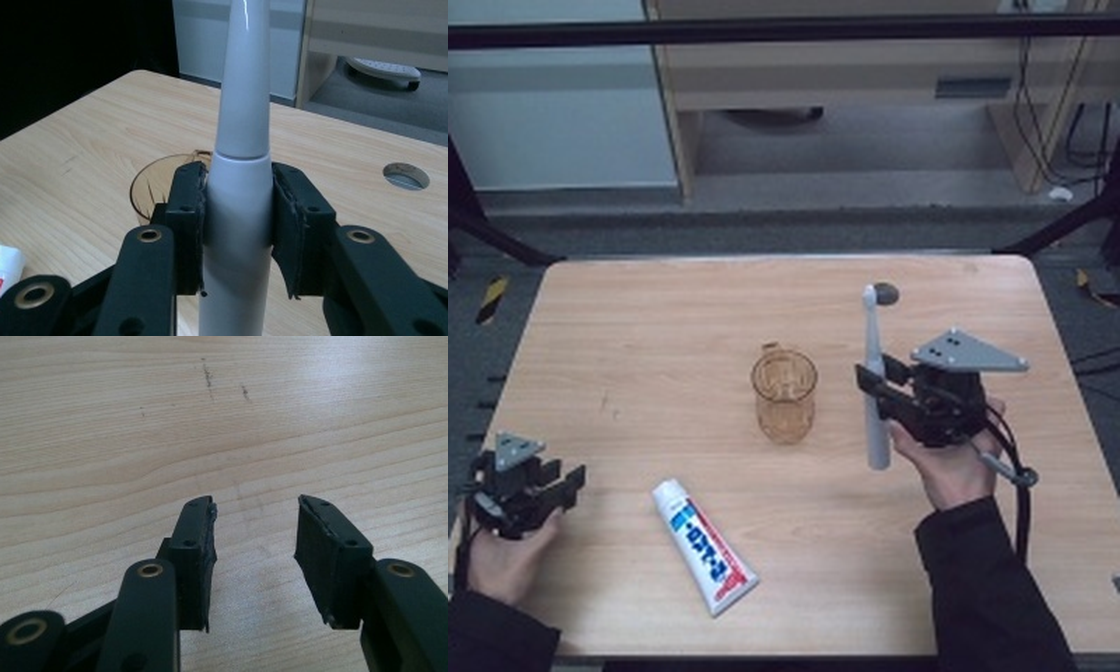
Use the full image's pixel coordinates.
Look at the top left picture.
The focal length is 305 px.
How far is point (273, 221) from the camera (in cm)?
9.6
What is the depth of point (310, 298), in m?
0.26
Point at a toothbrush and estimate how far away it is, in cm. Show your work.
Location: (242, 175)
Endpoints: (211, 166), (271, 170)
Span in pixels = √((271 - 211)² + (170 - 166)²) = 60 px
True span ≈ 1.8 cm
Depth = focal length × true span / span in pixels = 305 × 1.8 / 60 = 9.2 cm
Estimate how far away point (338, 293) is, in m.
0.07
